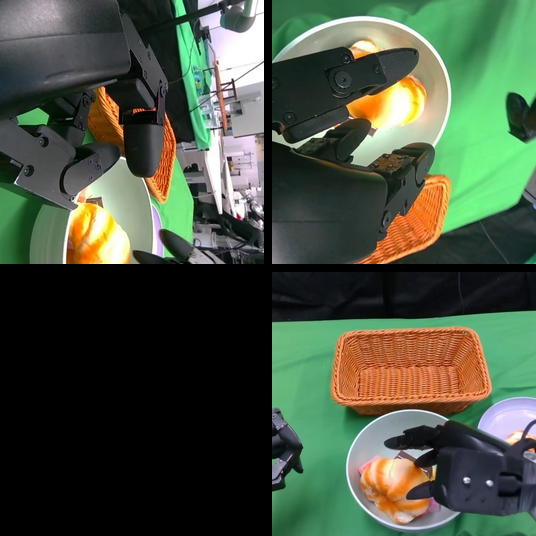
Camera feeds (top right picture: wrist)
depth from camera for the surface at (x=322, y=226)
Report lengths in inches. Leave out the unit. 2.2
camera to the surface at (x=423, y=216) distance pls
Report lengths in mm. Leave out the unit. 435
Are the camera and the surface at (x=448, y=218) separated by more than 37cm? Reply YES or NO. YES.
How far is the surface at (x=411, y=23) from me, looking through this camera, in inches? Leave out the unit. 10.7
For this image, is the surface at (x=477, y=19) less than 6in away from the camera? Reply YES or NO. NO.
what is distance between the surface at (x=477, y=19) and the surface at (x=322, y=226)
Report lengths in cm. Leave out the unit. 33.6
